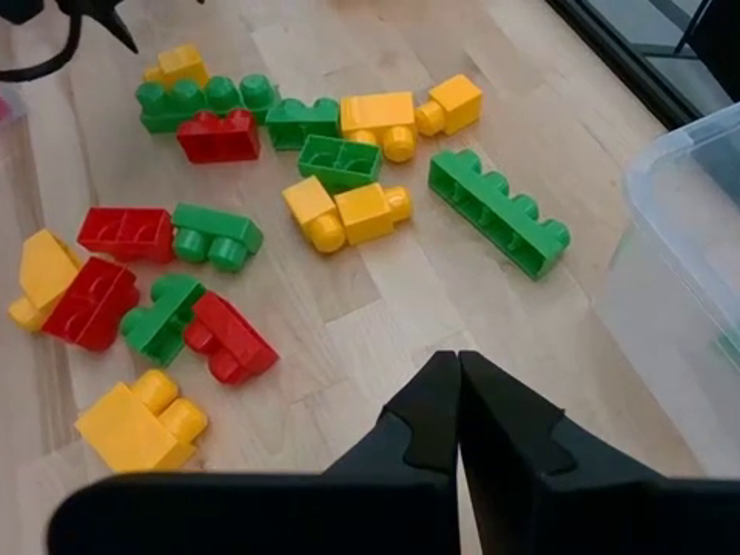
**Question:** So how long's the red block at x=222, y=338? In mm, please.
**Answer:** I'd say 67 millimeters.

**Question:** The red block at x=222, y=338 and the small green block at x=154, y=324: distance? In mm, please.
**Answer:** It's about 51 millimeters.

**Question:** What's the distance to the yellow block at x=141, y=426 from the camera position? In mm, please.
**Answer:** The yellow block at x=141, y=426 sits about 320 millimeters away.

